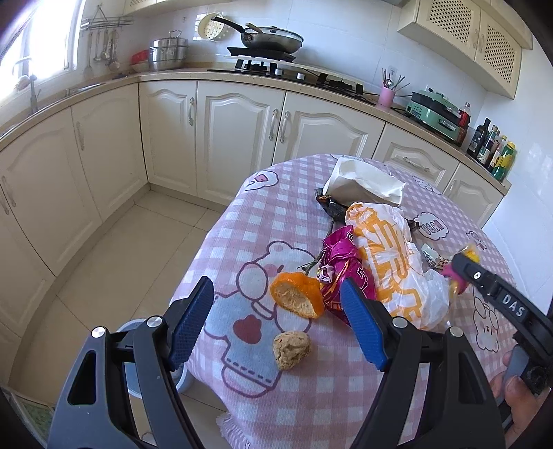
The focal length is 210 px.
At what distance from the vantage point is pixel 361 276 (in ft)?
0.469

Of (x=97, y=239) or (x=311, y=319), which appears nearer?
(x=311, y=319)

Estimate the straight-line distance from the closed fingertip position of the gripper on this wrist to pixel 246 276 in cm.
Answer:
4.2

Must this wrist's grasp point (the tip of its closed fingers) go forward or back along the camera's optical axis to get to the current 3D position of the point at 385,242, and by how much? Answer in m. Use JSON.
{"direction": "forward", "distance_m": 0.021}

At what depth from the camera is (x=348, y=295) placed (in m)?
0.106

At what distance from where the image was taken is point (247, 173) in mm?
1008

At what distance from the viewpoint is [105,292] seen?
719 mm

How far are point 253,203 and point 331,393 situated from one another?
7.75 inches

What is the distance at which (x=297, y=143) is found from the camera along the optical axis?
844mm

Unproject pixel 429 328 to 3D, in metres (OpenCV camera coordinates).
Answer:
(0.119, 0.081, 0.120)

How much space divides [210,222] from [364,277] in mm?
1118

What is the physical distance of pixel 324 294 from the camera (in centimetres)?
14.3

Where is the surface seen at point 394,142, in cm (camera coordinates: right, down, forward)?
(47.5, -33.0, 71.7)

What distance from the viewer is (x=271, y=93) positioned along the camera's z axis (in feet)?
2.381

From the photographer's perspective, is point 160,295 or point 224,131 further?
point 224,131

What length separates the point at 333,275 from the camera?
0.148 m

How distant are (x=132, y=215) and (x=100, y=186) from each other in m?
0.308

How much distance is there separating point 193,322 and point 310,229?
0.525 ft

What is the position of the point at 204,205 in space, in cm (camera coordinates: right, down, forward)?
(-43.0, -11.6, 123.0)

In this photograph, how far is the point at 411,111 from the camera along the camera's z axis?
831mm

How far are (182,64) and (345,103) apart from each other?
3.789ft

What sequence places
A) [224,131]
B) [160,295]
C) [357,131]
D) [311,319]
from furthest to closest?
[224,131] > [160,295] > [357,131] > [311,319]

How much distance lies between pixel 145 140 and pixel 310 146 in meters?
0.937

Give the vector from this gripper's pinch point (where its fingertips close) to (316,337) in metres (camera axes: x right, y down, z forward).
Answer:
(0.029, 0.046, 0.007)

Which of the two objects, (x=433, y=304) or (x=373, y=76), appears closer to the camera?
(x=433, y=304)

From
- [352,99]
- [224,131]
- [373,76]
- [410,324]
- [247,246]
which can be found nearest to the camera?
[410,324]

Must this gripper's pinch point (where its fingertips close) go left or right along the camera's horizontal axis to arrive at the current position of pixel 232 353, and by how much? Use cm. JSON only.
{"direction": "left", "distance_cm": 2.8}
